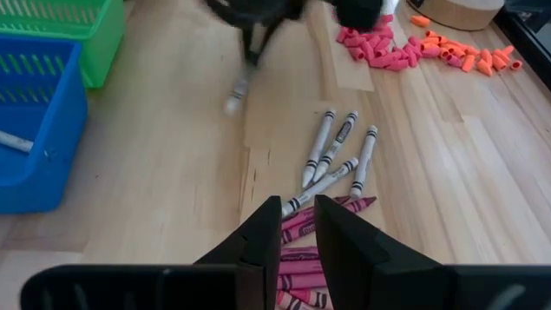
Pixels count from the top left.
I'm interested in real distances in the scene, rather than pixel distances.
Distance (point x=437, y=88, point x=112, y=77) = 344 mm
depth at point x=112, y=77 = 252 mm
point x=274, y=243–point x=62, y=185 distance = 177 mm
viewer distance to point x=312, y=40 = 339 mm
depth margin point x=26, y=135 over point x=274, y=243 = 133 mm
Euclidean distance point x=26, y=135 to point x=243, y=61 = 193 mm
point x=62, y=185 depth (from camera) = 180 mm
